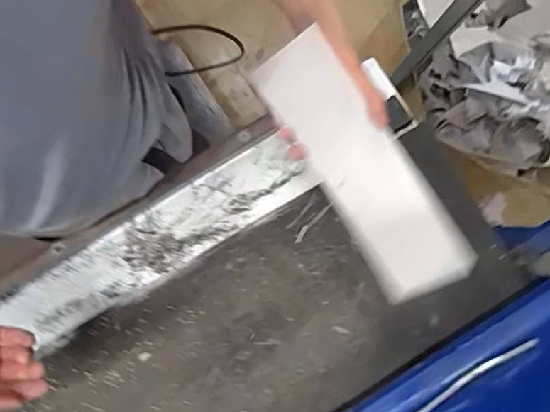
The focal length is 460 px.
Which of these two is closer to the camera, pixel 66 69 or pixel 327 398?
pixel 66 69

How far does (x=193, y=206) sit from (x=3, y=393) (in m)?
0.315

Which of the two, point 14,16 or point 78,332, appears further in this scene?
point 78,332

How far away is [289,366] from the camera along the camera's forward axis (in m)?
0.618

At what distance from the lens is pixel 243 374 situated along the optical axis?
61.7cm

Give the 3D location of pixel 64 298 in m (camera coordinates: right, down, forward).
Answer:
(-0.299, 0.131, 0.650)

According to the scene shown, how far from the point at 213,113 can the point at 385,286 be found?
110.9 centimetres

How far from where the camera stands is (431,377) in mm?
508

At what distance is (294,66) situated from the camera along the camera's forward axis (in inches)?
18.34

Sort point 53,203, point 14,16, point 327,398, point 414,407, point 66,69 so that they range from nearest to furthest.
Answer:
point 14,16, point 66,69, point 53,203, point 414,407, point 327,398

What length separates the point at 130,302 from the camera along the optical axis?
639mm

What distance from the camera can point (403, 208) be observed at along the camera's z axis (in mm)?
483

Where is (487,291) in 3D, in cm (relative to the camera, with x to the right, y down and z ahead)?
(28.9, 11.6, 62.4)

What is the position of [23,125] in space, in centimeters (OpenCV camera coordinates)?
(-15.0, -4.8, 27.4)

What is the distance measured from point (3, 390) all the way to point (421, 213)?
46.4cm

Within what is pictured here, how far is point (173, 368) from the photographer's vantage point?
2.031 feet

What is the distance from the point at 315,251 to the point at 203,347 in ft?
0.656

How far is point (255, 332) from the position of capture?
2.030ft

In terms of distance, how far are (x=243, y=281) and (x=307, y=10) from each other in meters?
0.353

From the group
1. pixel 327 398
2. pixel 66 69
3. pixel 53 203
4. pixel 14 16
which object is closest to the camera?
pixel 14 16

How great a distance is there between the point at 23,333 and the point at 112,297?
16.1 cm

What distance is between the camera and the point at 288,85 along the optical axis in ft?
1.571
